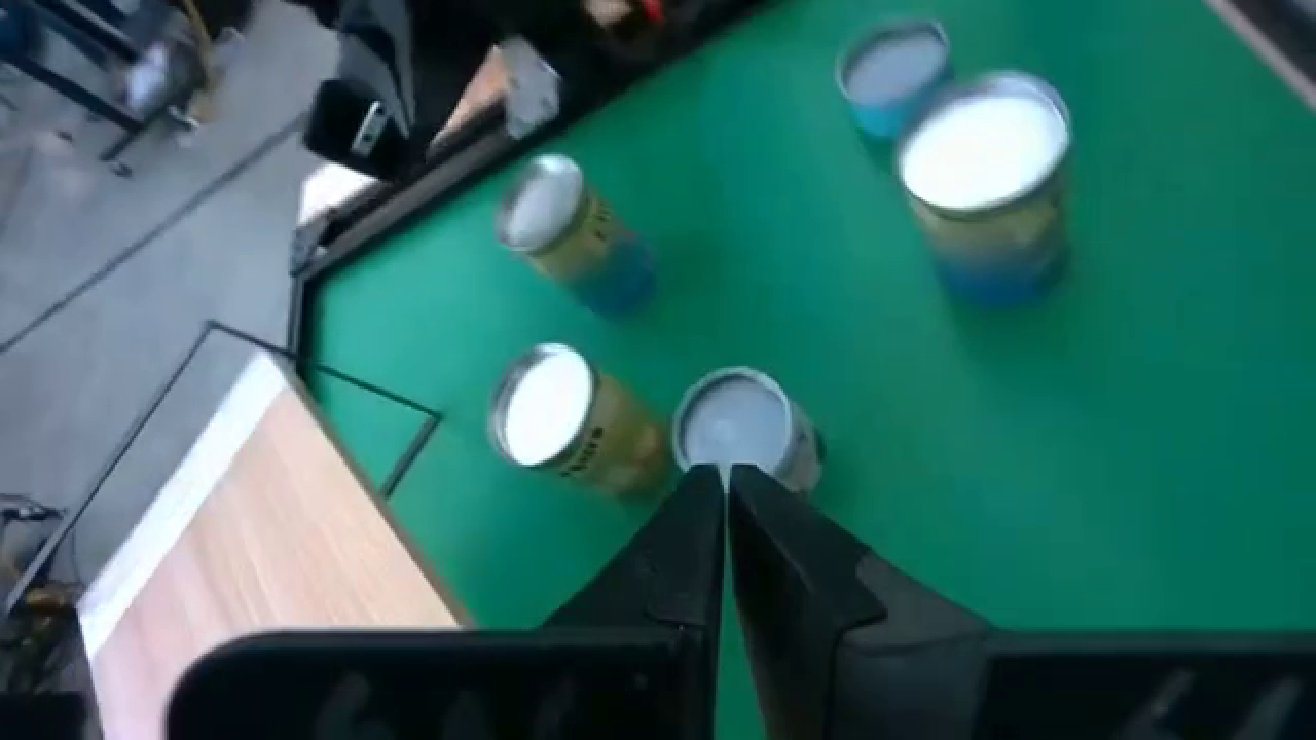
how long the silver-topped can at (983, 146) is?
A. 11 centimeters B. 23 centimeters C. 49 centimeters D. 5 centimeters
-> A.
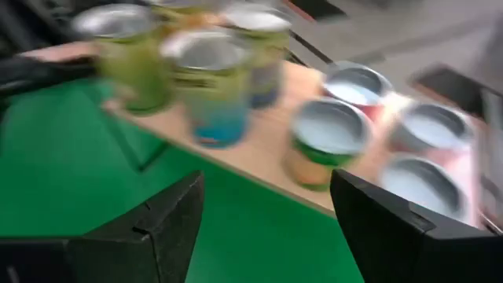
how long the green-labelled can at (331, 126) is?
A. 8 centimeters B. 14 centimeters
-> A.
